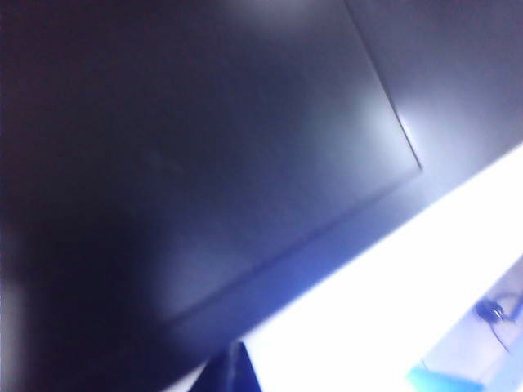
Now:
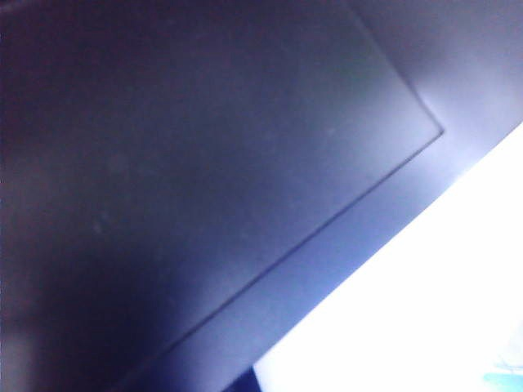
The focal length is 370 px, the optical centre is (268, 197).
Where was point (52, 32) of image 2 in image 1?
out of view
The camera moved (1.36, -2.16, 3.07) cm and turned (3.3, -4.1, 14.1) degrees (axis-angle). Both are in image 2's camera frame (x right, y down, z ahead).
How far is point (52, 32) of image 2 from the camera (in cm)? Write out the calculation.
Same point in image 1: out of view, so can't triangulate
Depth by eye ≈ 6.8 cm
